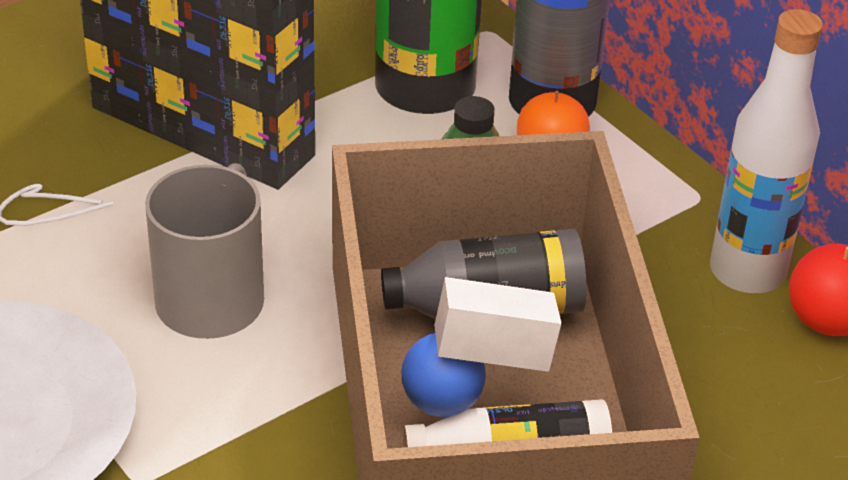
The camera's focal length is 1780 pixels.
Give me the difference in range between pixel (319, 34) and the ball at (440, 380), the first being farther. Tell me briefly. Something like 0.42 m.
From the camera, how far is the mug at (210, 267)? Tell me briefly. The mug at (210, 267) sits about 1.25 m away.
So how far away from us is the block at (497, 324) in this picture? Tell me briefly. 1.15 m, roughly.
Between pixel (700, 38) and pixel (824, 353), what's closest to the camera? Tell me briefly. Pixel (824, 353) is closer.
